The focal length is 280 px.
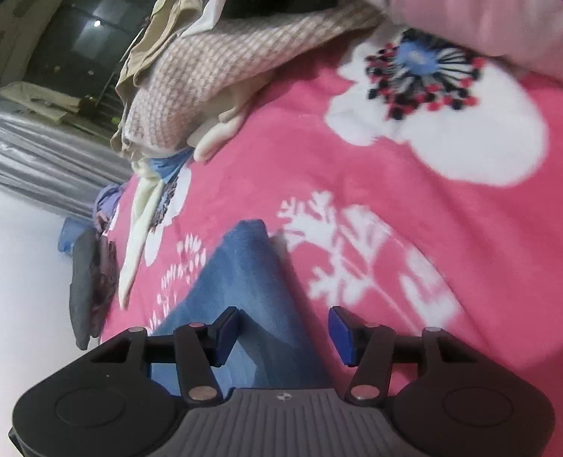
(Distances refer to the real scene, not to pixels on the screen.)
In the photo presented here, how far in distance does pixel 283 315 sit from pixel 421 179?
10.9cm

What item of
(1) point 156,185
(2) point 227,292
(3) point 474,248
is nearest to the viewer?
(3) point 474,248

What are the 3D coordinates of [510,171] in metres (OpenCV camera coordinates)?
(0.118, -0.032, 0.106)

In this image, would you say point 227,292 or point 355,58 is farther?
point 355,58

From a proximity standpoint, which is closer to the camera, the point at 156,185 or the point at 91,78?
the point at 156,185

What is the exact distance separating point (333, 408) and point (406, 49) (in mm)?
249

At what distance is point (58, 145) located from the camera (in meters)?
1.28

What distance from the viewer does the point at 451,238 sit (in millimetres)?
122

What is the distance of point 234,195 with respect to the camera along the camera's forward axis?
294mm

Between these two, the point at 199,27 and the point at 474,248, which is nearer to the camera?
the point at 474,248

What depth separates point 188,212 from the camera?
0.38 m

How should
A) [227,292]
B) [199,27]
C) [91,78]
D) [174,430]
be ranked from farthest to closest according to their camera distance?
1. [91,78]
2. [199,27]
3. [227,292]
4. [174,430]

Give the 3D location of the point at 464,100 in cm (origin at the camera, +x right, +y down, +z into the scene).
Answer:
(11.6, -8.5, 13.6)

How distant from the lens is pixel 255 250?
16.9 centimetres

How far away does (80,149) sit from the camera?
1.39 m

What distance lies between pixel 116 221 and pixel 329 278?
92.3 centimetres

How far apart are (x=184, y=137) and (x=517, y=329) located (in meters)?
0.46

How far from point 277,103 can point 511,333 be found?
30.7 cm

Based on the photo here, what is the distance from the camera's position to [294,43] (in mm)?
241

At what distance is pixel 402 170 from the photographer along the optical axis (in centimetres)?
15.7

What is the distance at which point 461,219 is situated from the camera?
0.12 metres

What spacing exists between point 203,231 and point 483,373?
0.31m

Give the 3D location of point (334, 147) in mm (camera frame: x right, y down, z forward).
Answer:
(41, -64, 208)
